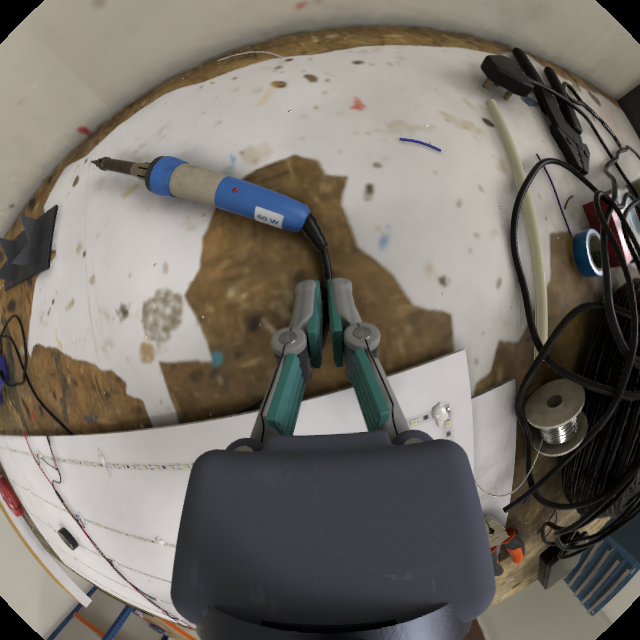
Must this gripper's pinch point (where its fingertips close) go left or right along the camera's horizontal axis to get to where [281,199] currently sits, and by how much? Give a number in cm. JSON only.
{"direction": "left", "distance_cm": 2.5}

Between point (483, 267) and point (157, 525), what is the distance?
36.9cm

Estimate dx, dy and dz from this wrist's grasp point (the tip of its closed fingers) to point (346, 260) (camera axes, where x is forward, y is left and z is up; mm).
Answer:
(18, -14, 32)

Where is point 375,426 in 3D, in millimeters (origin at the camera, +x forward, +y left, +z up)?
(79, -19, -36)

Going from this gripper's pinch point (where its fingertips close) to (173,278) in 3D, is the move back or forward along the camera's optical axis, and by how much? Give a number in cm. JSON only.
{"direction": "forward", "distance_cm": 2.3}

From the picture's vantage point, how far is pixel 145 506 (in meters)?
0.16

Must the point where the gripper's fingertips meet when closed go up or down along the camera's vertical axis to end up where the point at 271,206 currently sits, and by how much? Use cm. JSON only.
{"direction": "up", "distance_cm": 6.1}

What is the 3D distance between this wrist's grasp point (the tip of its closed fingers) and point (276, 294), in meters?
0.04

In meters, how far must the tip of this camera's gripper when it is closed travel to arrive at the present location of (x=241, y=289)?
0.06

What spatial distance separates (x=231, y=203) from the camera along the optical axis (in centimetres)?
13.7

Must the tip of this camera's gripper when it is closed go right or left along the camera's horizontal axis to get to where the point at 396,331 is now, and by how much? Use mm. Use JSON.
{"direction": "right", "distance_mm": 45}

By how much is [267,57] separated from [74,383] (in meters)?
0.38

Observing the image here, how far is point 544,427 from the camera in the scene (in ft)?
0.38

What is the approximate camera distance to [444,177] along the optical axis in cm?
14.8

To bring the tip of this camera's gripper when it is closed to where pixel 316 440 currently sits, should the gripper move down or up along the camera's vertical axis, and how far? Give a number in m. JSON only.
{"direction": "down", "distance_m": 0.035}

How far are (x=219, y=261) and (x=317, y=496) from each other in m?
0.15

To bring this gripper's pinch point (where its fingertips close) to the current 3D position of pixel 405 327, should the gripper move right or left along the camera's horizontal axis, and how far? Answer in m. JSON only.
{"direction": "right", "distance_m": 0.051}

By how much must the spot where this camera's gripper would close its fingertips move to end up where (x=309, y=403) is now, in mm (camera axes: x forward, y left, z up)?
(9, 9, -54)

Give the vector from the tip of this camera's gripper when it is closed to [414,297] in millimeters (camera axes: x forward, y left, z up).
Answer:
(17, -57, 10)

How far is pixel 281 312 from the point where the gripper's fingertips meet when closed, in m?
0.03
